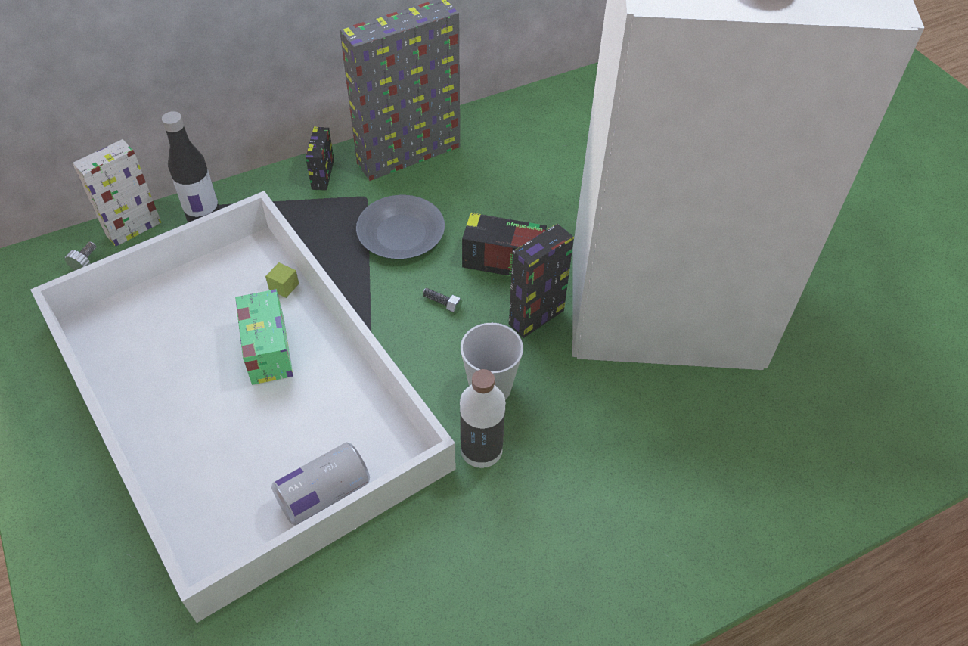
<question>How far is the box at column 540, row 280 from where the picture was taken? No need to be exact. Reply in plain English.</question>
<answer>It's 4 feet away.</answer>
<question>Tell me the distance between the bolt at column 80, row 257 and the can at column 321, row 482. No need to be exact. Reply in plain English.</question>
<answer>My estimate is 2 feet.</answer>
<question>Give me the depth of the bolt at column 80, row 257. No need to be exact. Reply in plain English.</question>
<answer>The camera is 5 feet from the bolt at column 80, row 257.</answer>
